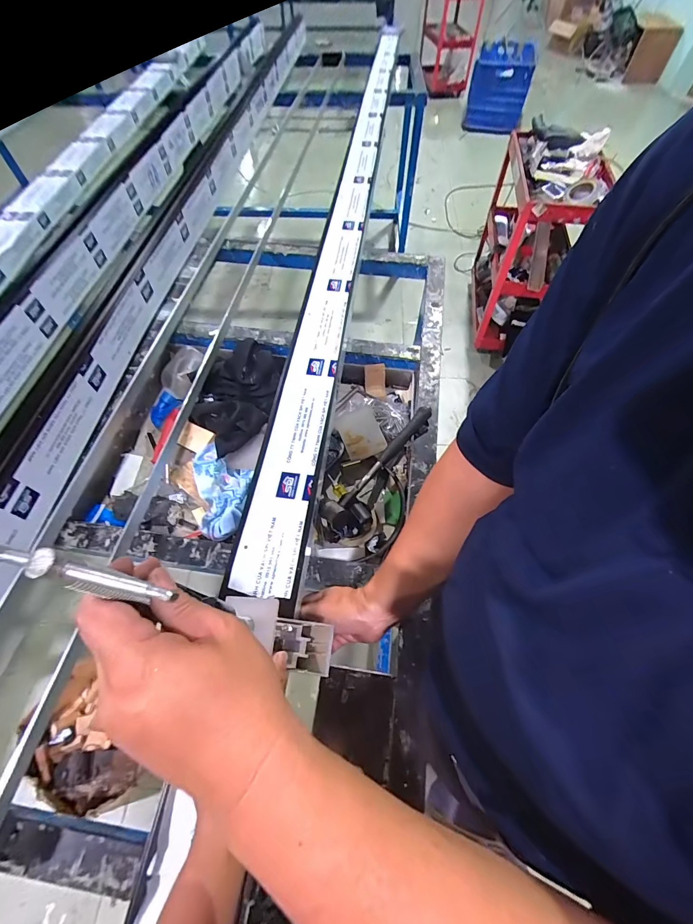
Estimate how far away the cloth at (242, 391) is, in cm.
75.5
